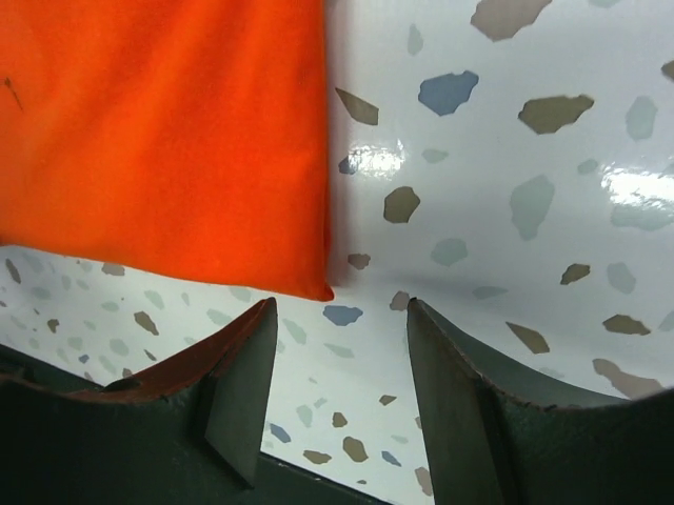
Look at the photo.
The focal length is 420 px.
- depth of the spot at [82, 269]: 26.0cm
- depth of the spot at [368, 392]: 20.2cm
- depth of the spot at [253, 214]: 16.4cm
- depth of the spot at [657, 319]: 13.3cm
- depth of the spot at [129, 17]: 14.8cm
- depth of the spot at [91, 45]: 15.7cm
